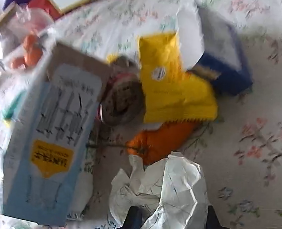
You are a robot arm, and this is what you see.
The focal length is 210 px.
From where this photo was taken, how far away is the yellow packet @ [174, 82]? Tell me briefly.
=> The yellow packet @ [174, 82] lies at roughly 18.0 cm from the camera.
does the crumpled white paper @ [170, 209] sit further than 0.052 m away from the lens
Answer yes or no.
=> Yes
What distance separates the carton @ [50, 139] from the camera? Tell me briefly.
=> Seen from the camera, the carton @ [50, 139] lies at a depth of 12.1 cm.
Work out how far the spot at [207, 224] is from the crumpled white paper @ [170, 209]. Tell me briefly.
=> Straight-line distance, the spot at [207, 224] to the crumpled white paper @ [170, 209]: 2.1 cm.
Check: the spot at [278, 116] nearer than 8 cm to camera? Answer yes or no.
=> No
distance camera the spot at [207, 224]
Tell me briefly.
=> Measured from the camera, the spot at [207, 224] is 8.7 cm away.
